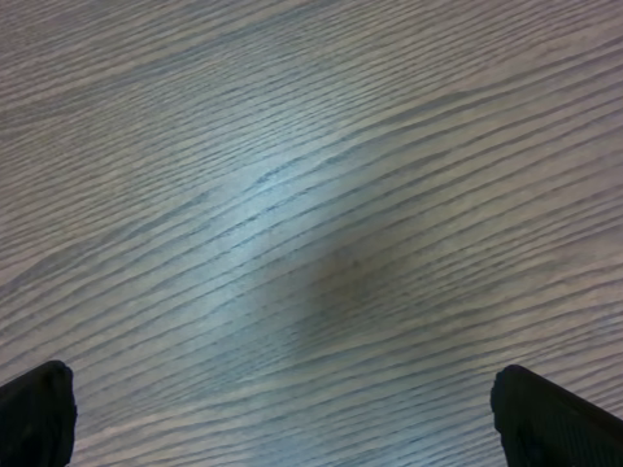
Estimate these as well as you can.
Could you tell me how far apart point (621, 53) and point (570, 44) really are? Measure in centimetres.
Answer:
3.0 centimetres
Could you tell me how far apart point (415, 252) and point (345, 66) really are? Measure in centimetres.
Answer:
12.3 centimetres
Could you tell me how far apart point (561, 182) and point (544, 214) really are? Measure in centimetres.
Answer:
2.2 centimetres
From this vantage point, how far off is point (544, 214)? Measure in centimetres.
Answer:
It's about 26.2 centimetres away.
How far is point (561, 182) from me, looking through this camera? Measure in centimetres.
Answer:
That's 26.2 centimetres.
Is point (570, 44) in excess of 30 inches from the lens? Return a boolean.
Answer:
false
